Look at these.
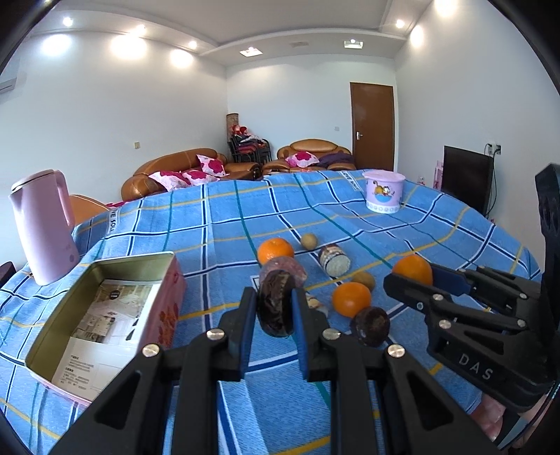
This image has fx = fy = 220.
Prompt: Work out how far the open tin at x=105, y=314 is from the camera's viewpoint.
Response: 20 cm

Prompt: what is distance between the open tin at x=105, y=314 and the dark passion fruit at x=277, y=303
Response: 24 cm

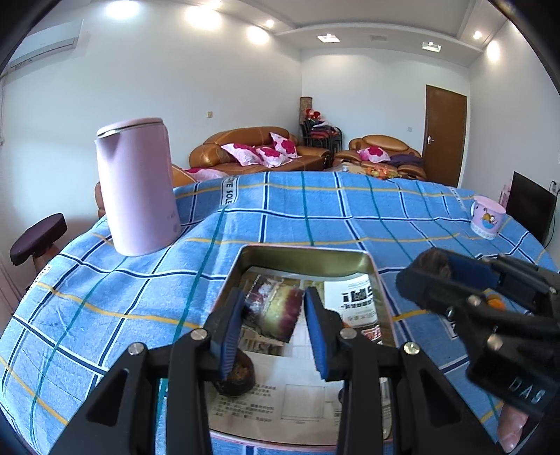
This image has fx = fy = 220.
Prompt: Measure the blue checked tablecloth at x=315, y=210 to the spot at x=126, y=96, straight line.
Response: 224 cm

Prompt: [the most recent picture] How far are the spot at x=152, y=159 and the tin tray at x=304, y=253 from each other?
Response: 26 cm

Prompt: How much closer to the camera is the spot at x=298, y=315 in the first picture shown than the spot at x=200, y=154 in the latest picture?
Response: 210 cm

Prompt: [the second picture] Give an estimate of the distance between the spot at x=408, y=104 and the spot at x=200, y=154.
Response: 373 cm

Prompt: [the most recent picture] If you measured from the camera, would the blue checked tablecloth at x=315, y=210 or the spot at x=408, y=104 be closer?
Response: The blue checked tablecloth at x=315, y=210

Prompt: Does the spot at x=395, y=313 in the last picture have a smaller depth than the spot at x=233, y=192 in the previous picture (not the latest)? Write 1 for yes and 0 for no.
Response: 1

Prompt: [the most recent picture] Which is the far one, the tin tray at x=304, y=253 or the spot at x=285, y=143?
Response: The spot at x=285, y=143

